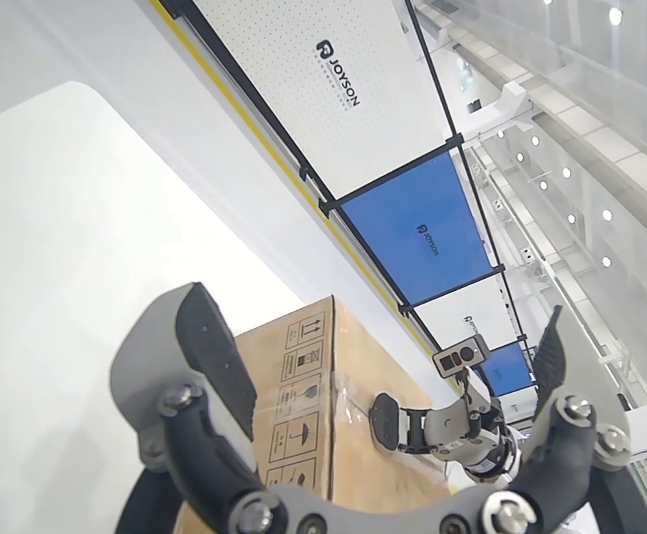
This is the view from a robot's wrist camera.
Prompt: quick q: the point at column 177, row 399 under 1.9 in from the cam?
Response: No.

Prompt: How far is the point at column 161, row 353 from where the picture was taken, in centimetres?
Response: About 8.7 cm.

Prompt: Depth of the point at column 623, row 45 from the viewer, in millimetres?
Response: About 4188 mm.

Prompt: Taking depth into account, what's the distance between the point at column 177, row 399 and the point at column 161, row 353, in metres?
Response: About 0.014 m.

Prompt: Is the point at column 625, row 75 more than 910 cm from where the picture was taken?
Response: No.

